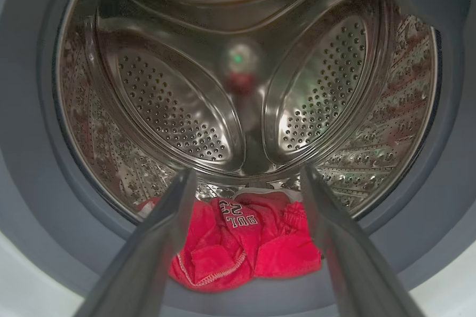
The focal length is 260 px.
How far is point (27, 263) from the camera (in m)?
0.176
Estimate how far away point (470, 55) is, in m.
0.134
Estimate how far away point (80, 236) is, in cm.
19.8
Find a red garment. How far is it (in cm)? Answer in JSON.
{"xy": [248, 243], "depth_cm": 25.3}
